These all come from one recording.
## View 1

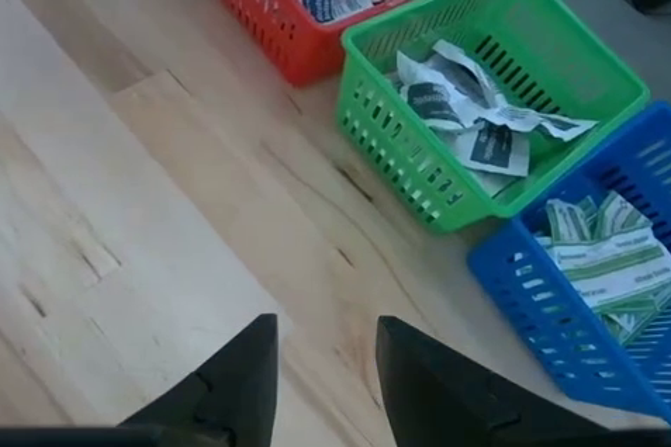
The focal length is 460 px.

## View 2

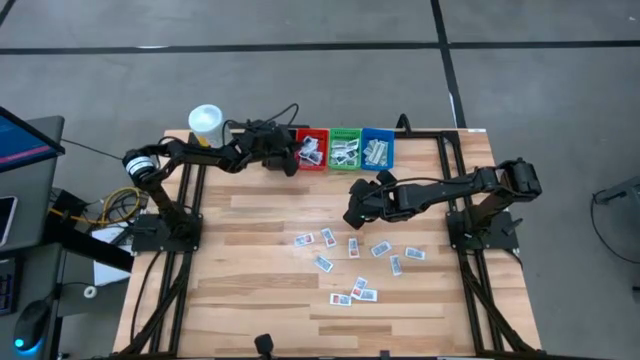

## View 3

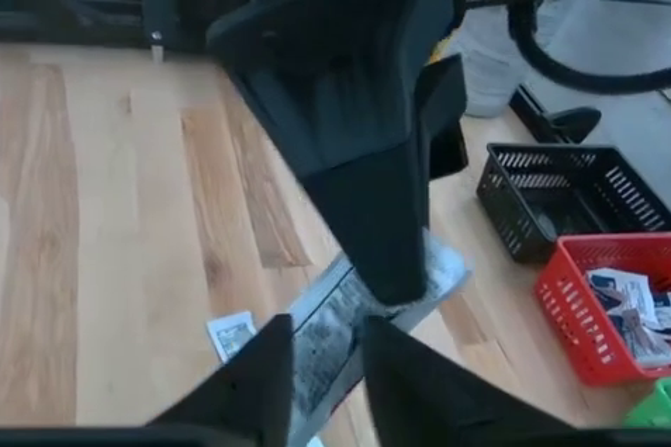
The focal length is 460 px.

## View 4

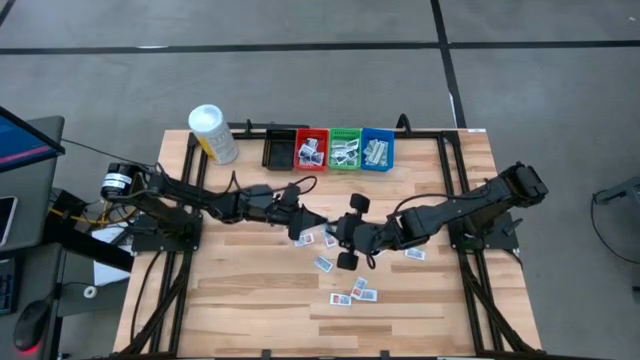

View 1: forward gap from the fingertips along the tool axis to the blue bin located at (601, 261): 0.136 m
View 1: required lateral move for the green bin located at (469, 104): right
